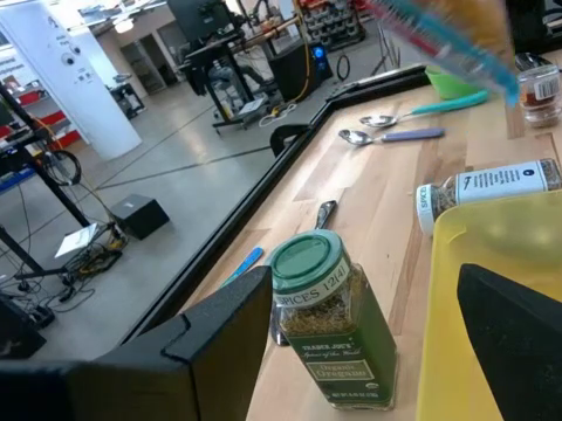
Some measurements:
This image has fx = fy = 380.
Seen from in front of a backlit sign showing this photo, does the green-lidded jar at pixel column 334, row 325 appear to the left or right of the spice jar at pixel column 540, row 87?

left

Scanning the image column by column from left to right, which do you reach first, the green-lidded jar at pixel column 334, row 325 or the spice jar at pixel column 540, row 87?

the green-lidded jar

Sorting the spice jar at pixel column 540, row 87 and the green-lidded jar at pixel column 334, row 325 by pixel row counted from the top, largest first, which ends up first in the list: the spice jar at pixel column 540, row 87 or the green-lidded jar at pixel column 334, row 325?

the green-lidded jar

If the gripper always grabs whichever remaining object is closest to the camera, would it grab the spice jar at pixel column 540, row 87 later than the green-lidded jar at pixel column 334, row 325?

yes

